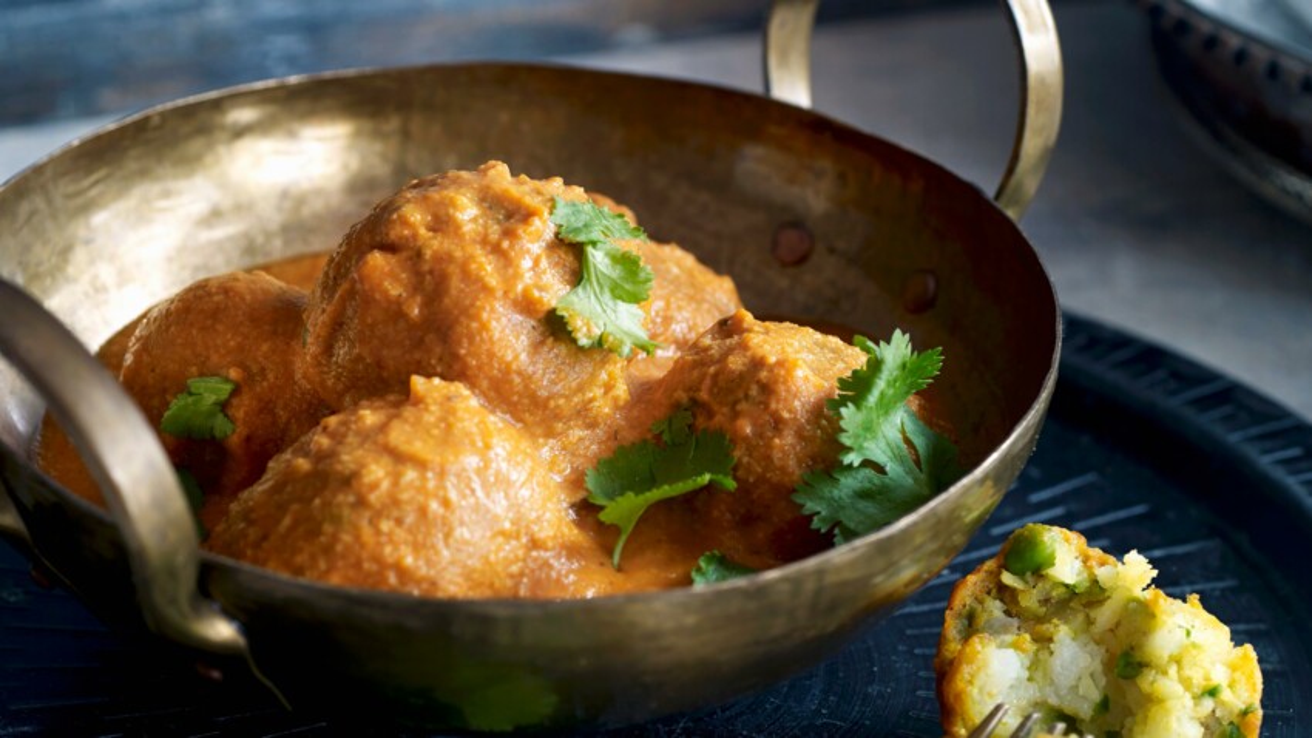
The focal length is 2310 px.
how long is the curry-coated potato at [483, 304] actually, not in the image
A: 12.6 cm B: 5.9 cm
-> B: 5.9 cm
